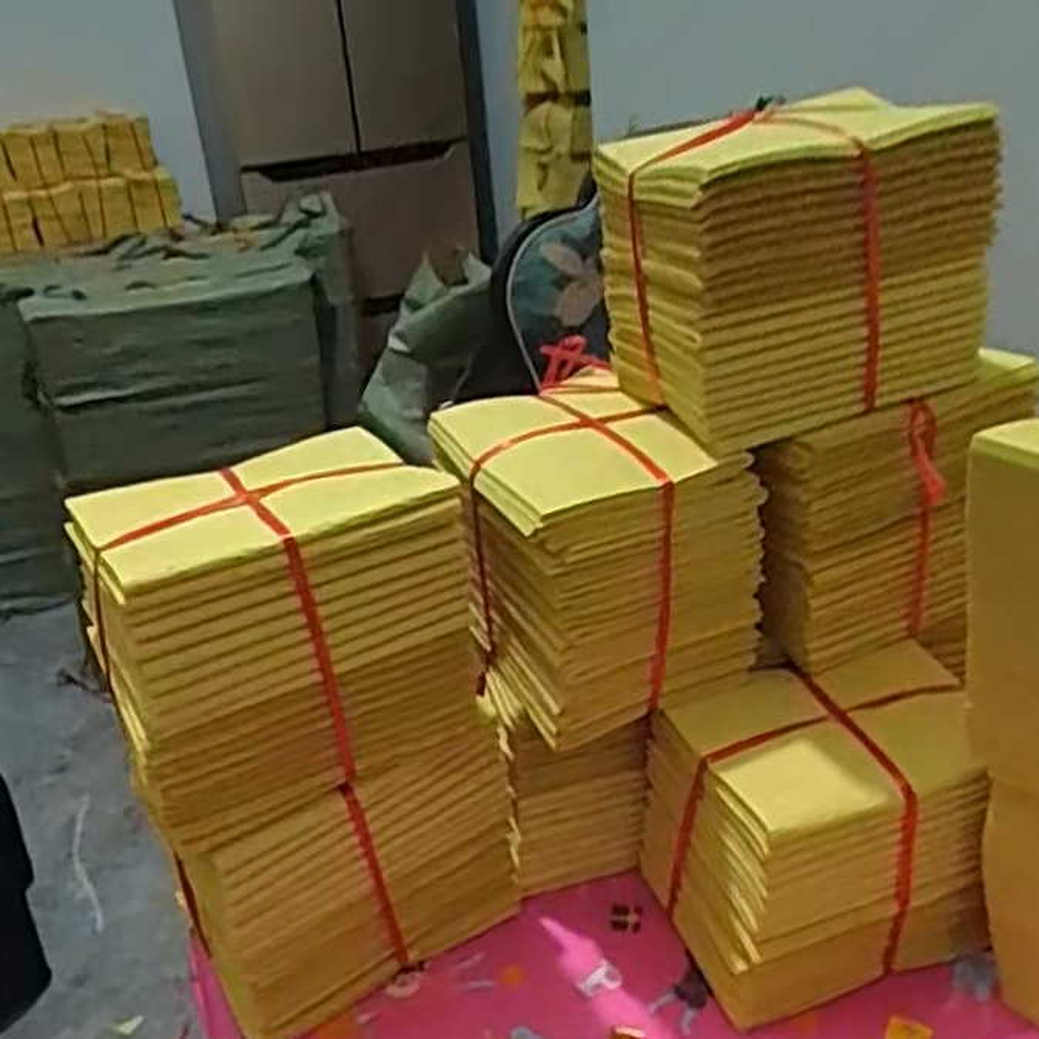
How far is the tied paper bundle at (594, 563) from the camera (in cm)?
58.5
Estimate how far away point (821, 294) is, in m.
0.48
